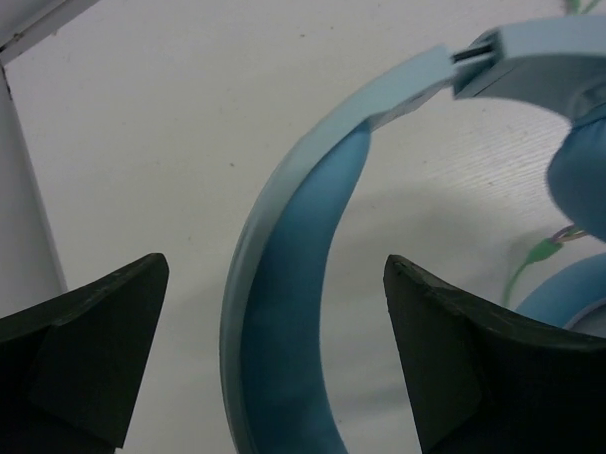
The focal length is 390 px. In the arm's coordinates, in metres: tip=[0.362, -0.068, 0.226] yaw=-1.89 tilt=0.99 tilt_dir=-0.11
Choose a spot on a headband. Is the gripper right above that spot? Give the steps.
Headband: at (286, 275)
Going straight down, the gripper lands at: (356, 252)
Error right in the picture ~ 0.020 m (measured in the arm's xy plane; from this camera angle, the point appears left of the landing spot)
Error up in the picture ~ -0.002 m
Picture right, in the arm's axes = (cos(yaw), sin(yaw)) = (cos(-1.89), sin(-1.89)) = (-0.314, -0.949)
Picture up, in the arm's axes = (-sin(yaw), cos(yaw)) = (0.949, -0.314)
Move = error right * picture right + error up * picture up = 0.020 * (-0.314, -0.949) + (-0.002) * (0.949, -0.314) = (-0.008, -0.018) m
New position = tip + move = (0.362, -0.068) + (-0.008, -0.018) = (0.354, -0.086) m
Distance to move = sqrt((-0.008)**2 + (-0.018)**2) = 0.01970 m
Lined up (within 0.02 m)? 0.01970 < 0.02, so yes
